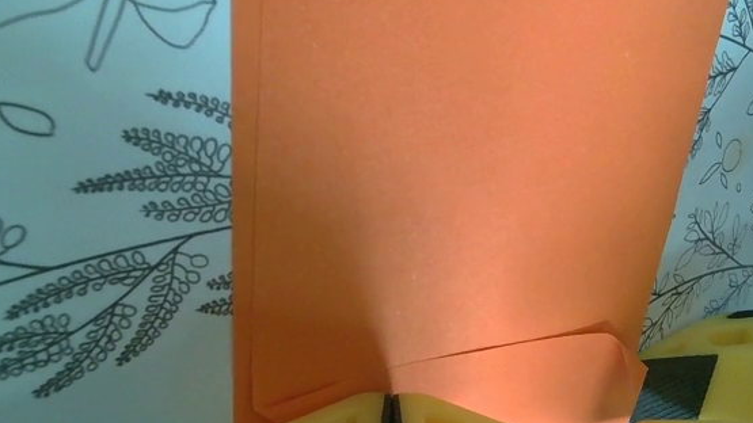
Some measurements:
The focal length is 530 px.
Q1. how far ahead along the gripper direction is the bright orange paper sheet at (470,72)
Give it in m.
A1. It's 0.017 metres.

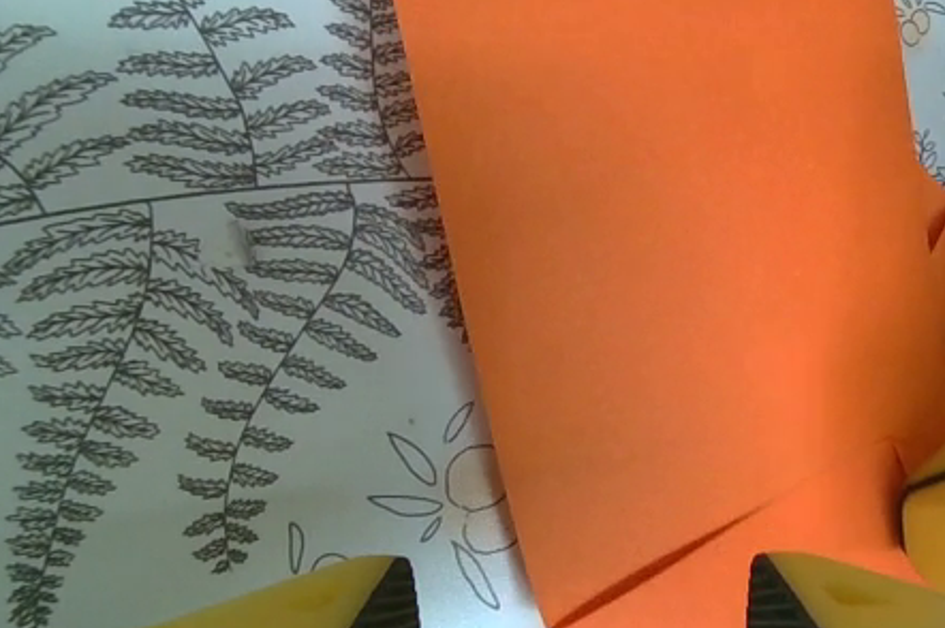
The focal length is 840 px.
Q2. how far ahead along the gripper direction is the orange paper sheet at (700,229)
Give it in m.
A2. It's 0.055 metres.

